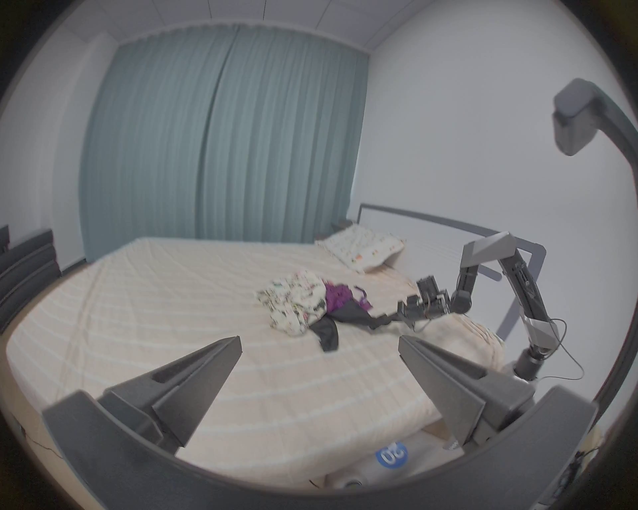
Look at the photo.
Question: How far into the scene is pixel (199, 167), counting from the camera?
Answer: 4.4 ft.

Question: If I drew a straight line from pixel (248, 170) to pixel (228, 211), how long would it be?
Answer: 1.5 ft.

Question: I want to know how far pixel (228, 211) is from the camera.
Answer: 5.1 ft.

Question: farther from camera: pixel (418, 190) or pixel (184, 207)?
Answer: Pixel (184, 207).

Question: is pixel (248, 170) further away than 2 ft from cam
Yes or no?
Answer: Yes.

